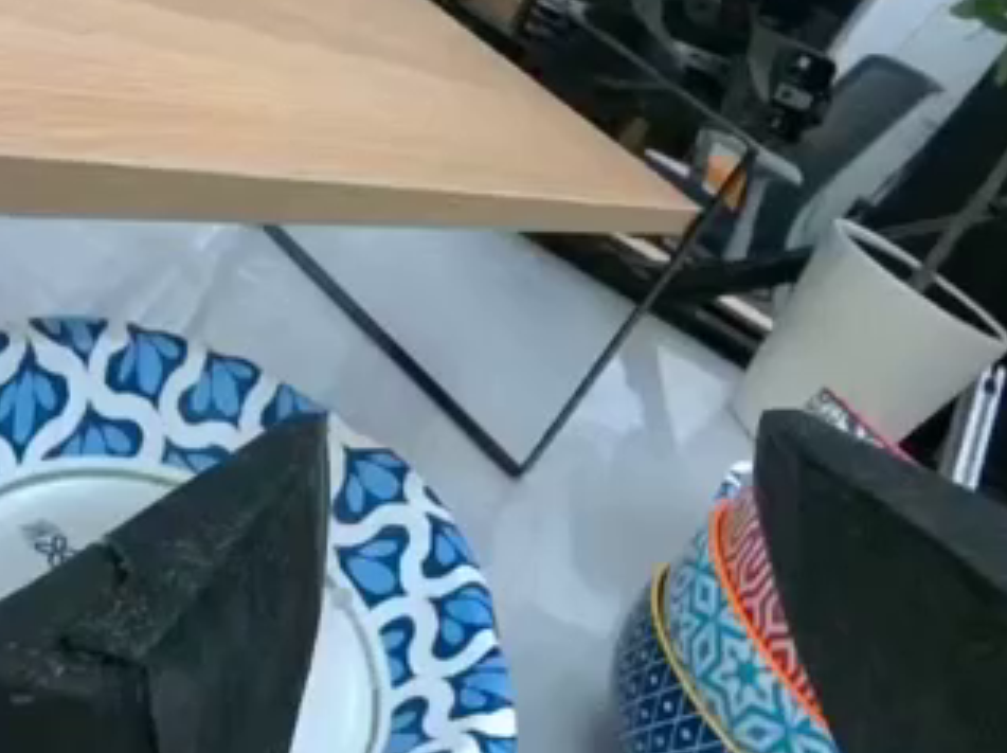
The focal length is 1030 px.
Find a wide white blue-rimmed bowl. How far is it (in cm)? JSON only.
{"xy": [30, 430], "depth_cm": 30.1}
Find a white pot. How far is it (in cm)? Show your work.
Location: (868, 344)
Opposite edges: (779, 309), (933, 411)
Size in the image = sqrt((933 - 779)^2 + (411 - 309)^2) = 185 px
Real size ≈ 11.3 cm
Distance = focal length * real size / size in the image = 1030 * 11.3 / 185 = 62.9 cm
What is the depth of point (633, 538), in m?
0.49
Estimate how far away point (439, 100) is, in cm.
34.3
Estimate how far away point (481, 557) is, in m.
0.41
